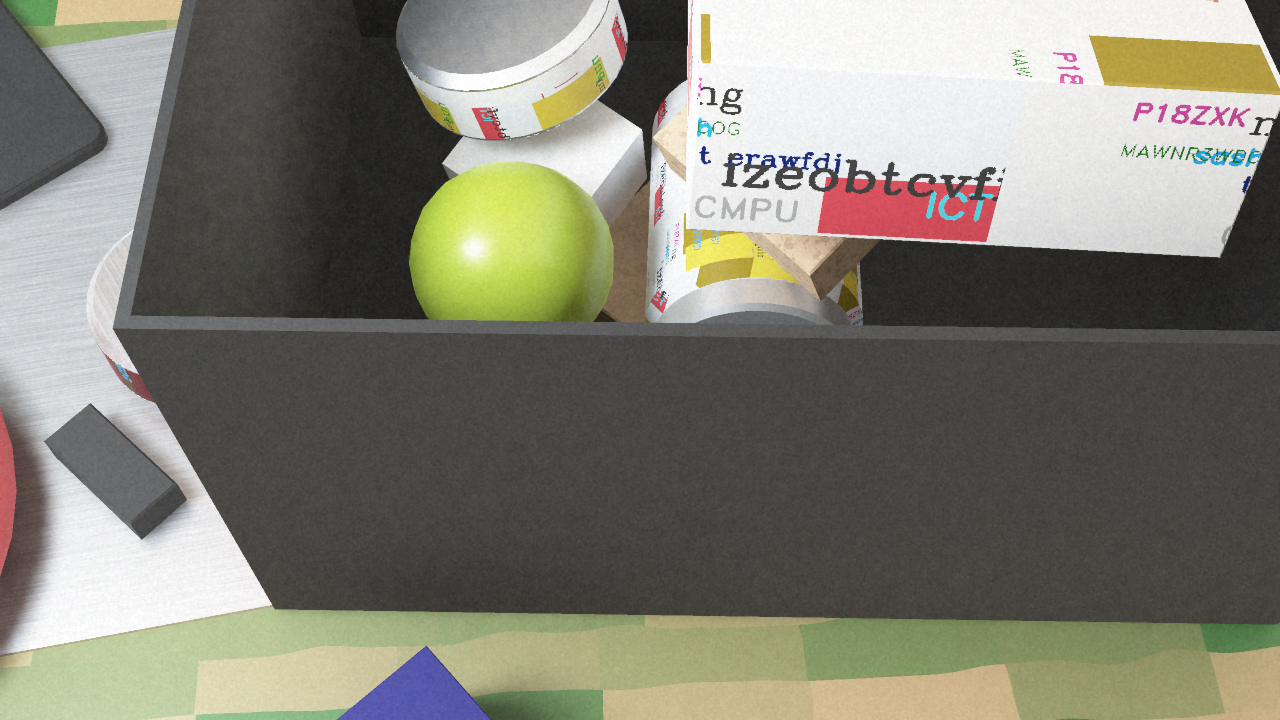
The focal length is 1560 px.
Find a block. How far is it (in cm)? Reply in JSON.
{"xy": [116, 471], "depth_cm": 63.6}
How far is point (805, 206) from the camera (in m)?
0.475
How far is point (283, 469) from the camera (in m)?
0.511
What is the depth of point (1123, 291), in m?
0.695
